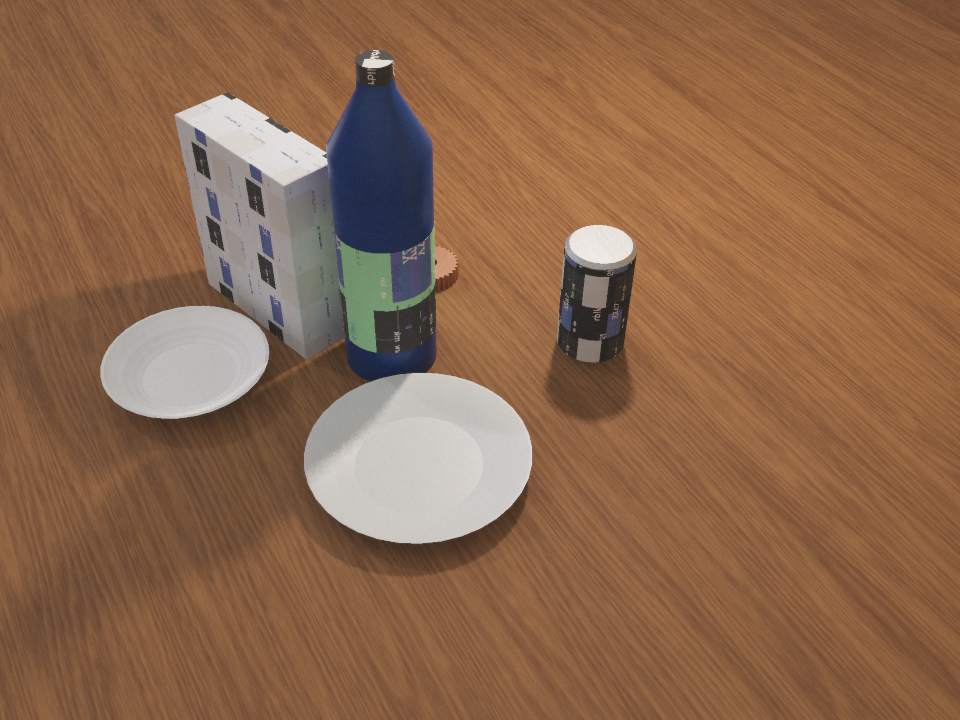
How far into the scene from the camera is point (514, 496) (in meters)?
0.890

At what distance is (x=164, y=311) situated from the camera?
41.30 inches

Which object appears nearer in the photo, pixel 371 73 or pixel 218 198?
pixel 371 73

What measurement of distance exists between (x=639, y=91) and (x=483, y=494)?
73.2 cm

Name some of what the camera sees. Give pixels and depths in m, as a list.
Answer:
- can [595,293]: 0.973 m
- box [264,220]: 0.955 m

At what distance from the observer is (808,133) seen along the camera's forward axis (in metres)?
1.353

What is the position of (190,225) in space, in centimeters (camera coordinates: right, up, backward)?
(-32.2, 15.0, -119.3)

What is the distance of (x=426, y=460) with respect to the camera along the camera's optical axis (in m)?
0.938

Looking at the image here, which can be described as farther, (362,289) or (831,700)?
(362,289)

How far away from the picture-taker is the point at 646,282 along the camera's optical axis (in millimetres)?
1130

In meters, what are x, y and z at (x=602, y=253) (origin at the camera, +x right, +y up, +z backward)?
(0.110, 0.096, -0.965)

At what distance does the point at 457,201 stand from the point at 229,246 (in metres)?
0.302

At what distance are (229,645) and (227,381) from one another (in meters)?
0.284

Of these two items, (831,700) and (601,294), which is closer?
(831,700)

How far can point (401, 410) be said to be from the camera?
97.8 cm

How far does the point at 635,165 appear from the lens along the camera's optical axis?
1.294 metres

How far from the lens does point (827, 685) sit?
78.8 cm

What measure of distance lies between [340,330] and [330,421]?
0.420 ft
